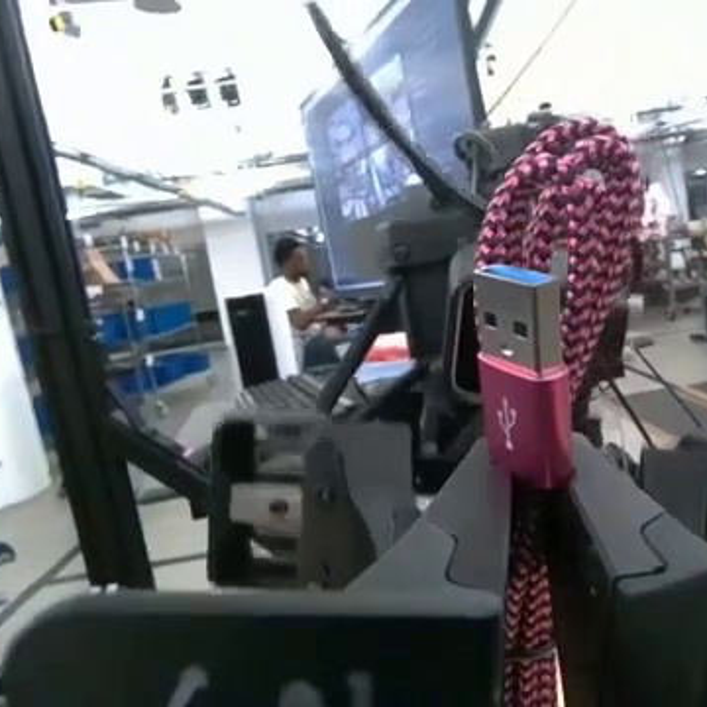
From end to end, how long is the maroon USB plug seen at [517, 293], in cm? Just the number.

3.1

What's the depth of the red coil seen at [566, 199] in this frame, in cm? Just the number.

9.8

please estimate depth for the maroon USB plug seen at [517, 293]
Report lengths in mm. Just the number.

89

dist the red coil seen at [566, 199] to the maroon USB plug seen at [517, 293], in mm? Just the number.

20

